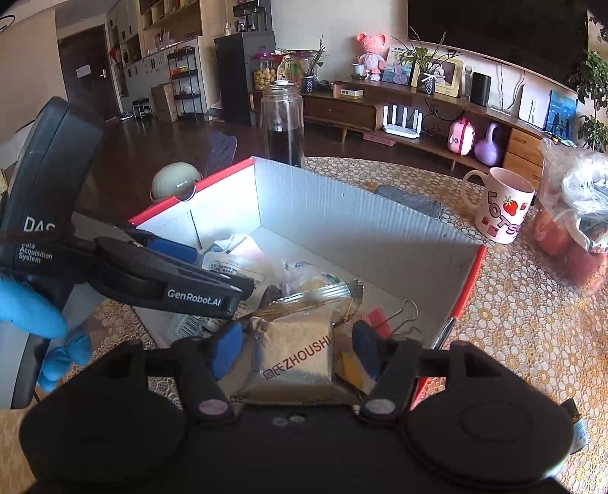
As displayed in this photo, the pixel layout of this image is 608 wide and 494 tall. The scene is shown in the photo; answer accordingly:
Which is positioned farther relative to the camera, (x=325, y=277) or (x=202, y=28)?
(x=202, y=28)

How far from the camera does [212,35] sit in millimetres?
2038

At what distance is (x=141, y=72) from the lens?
288.7cm

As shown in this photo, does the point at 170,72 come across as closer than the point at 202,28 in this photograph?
No

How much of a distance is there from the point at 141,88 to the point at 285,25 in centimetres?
258.2

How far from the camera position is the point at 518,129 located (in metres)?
1.026

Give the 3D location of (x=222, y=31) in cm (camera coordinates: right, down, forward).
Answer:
(-75.1, -225.0, 205.0)

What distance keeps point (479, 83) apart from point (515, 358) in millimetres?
1731

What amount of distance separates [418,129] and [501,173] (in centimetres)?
146.0

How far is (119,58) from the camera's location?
10.310 ft

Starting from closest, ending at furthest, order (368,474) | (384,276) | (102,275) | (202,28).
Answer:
(368,474) < (102,275) < (384,276) < (202,28)

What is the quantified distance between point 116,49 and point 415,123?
16.126 feet

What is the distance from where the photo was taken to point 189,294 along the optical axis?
0.132 metres

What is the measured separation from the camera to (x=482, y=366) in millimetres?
70

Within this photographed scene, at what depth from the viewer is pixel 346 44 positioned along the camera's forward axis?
63.94 inches

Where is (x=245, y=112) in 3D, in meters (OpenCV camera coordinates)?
(-0.467, -1.297, 2.237)

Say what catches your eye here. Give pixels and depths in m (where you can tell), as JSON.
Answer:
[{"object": "box", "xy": [361, 228], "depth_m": 0.274}, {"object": "lace-covered table", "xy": [532, 323]}, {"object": "binder clip", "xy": [379, 321]}]

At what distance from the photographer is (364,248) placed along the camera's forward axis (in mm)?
285
